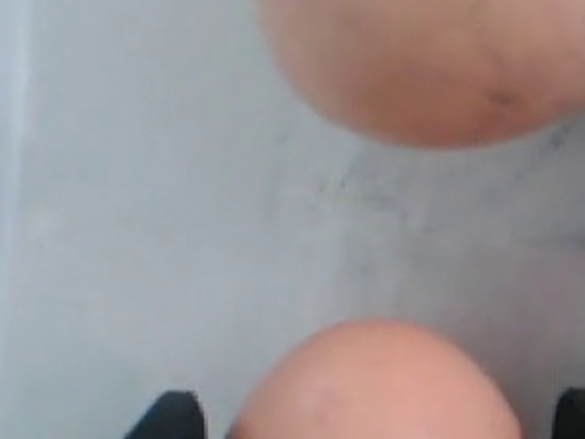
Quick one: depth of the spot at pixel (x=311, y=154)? Looks like 14.4 centimetres.
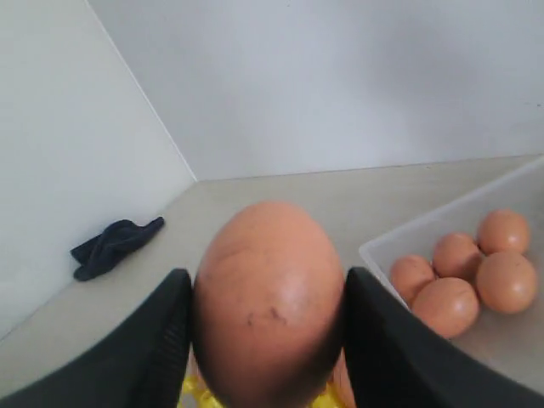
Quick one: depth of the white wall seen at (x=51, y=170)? Looks like 83.3 centimetres.
